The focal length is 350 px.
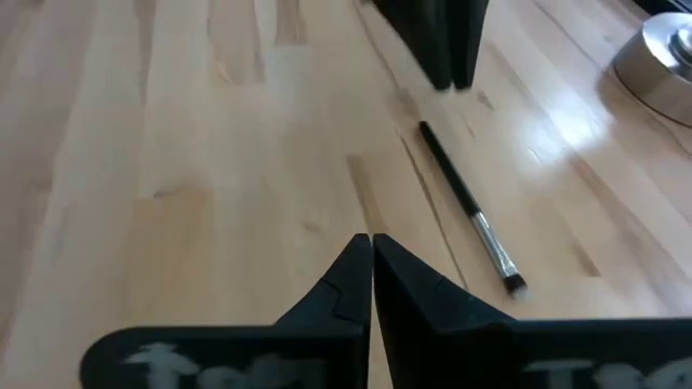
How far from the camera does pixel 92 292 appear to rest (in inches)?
6.99

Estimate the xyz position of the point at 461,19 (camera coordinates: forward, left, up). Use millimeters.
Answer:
(211, -71, 103)

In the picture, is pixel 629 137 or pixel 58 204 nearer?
pixel 58 204

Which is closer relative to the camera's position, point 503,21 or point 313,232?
point 313,232

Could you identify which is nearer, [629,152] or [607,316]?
[607,316]

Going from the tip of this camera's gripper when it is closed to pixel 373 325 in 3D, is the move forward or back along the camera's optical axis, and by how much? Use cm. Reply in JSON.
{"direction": "forward", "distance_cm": 7.4}

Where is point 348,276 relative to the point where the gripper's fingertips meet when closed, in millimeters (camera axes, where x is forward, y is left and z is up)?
(-33, 10, 0)

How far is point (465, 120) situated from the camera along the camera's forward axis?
27.5cm

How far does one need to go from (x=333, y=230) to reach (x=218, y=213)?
6.9cm

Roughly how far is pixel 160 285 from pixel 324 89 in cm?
18.1

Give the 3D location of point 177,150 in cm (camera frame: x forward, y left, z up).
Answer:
(23.2, 11.0, 2.7)

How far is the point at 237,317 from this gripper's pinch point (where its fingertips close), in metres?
0.105

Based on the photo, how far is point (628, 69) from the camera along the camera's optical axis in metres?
0.318

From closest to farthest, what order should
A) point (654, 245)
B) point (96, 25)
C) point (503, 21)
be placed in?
point (654, 245) → point (96, 25) → point (503, 21)

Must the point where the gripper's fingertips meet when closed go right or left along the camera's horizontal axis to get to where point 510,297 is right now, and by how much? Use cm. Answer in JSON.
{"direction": "right", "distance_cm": 8.4}

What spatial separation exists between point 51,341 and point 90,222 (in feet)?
0.209

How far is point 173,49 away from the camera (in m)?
0.289

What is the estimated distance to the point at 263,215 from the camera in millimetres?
211

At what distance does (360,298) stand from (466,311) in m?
0.019

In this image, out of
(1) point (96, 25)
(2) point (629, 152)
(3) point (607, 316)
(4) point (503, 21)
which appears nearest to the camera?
(3) point (607, 316)

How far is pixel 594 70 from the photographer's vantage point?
332 millimetres

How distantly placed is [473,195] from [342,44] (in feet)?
0.585

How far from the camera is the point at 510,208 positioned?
233 mm

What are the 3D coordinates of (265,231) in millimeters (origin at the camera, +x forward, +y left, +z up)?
(206, 46, -24)

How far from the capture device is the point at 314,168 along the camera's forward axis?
23.5 cm

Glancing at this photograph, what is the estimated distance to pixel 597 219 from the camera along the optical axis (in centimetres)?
23.4

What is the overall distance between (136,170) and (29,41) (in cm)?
16.9
